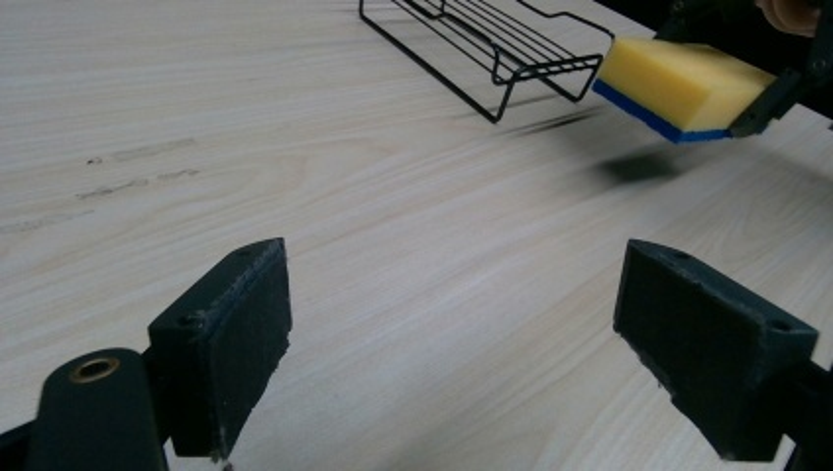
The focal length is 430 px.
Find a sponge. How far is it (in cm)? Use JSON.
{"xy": [678, 83], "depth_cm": 22.8}
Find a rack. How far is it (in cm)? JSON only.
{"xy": [509, 57], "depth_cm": 38.5}
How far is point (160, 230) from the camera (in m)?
0.194
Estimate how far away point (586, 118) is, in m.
0.358
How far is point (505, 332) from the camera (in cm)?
19.5
